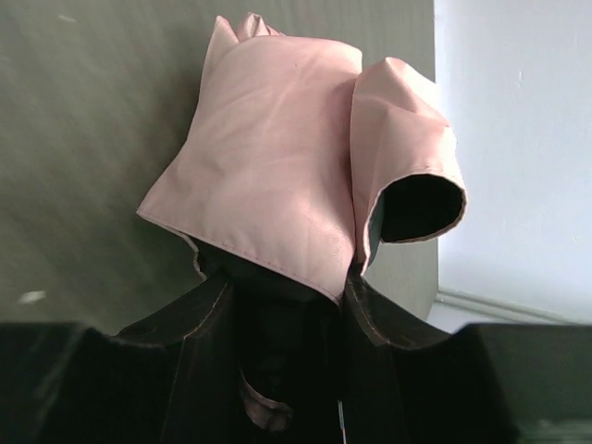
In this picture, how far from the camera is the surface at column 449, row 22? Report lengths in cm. 46.5
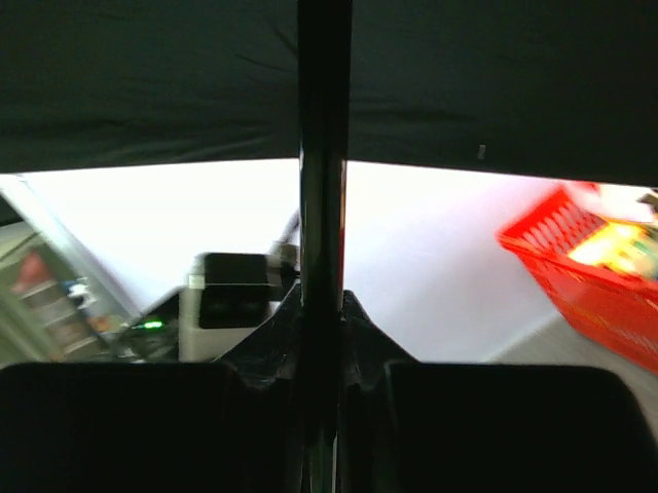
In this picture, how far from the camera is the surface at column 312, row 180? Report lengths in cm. 9.3
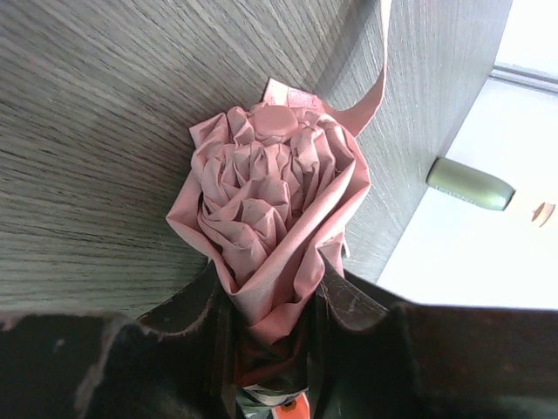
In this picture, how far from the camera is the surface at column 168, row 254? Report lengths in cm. 14.0
